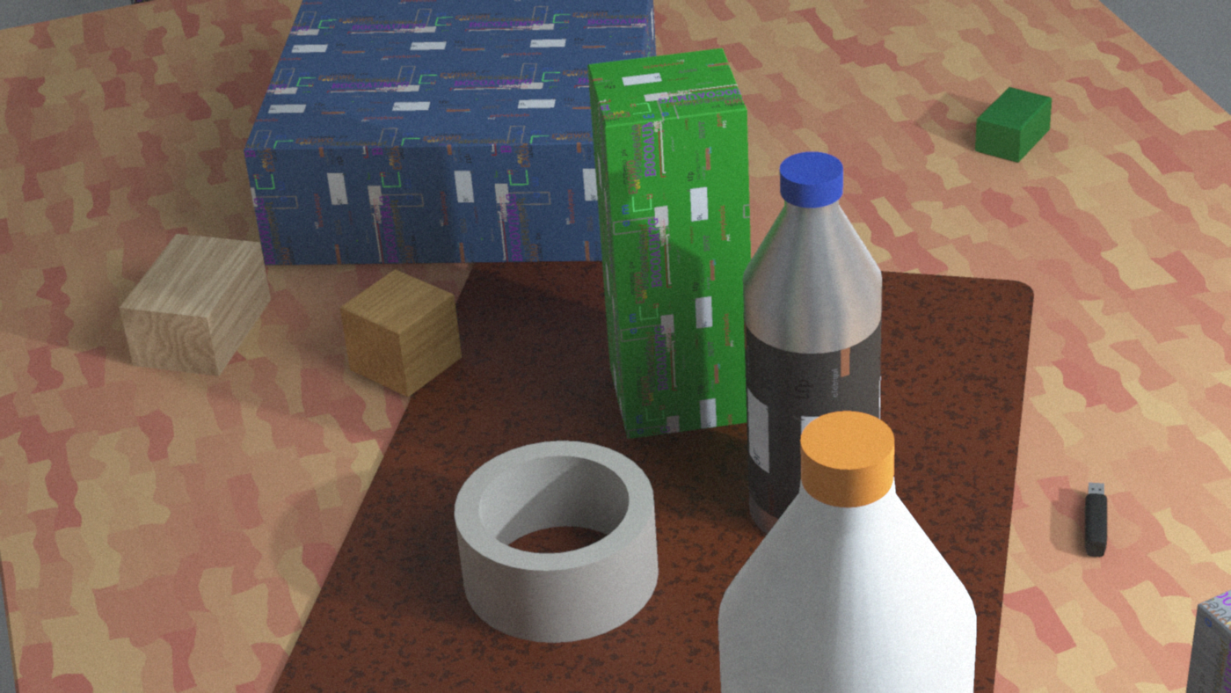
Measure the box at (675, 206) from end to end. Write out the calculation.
Physical size ≈ 21.1 cm
Opposite edges: (664, 56), (693, 429)
Size in pixels = √((693 - 664)² + (429 - 56)²) = 374 px
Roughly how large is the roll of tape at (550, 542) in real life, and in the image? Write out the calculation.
Physical size ≈ 9.8 cm
Opposite edges: (459, 549), (655, 534)
Size in pixels = √((655 - 459)² + (549 - 534)²) = 197 px
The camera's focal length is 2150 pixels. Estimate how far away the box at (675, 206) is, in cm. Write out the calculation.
Depth = focal length × physical size / size in pixels = 2150 × 21.1 / 374 = 121.3 cm
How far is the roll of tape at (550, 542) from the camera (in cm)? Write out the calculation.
Depth = focal length × physical size / size in pixels = 2150 × 9.8 / 197 = 107.0 cm
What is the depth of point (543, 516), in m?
1.138
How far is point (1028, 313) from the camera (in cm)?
127.4
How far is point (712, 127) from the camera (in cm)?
109.0
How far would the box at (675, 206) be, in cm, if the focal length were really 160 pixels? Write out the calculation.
Depth = focal length × physical size / size in pixels = 160 × 21.1 / 374 = 9.0 cm
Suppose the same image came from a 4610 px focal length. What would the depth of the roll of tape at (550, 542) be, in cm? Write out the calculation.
Depth = focal length × physical size / size in pixels = 4610 × 9.8 / 197 = 229.3 cm
